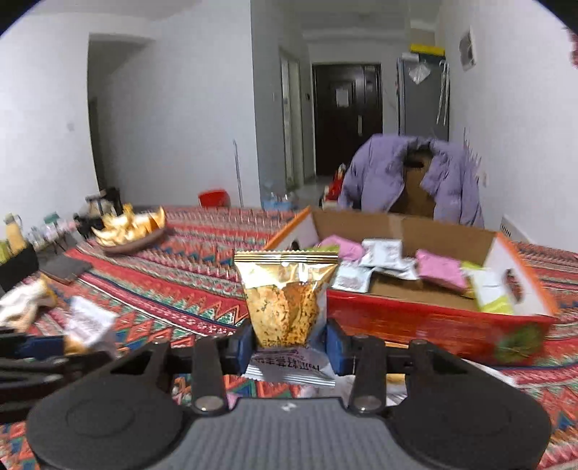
### From the camera, how far is pixel (264, 384) (meters)?
0.22 m

### What's the camera depth reading for pixel (99, 129) (meters)?
3.07 m

### Looking at this photo, what's the depth of pixel (390, 65) (meters)?
3.34 m

### Quick one: depth of pixel (216, 56) (meters)?
2.18 m

### Which would the camera see as farther away: pixel (476, 101) or pixel (310, 171)?
pixel (310, 171)

### Is pixel (95, 92) nearer than 2 m to the camera or not?
no

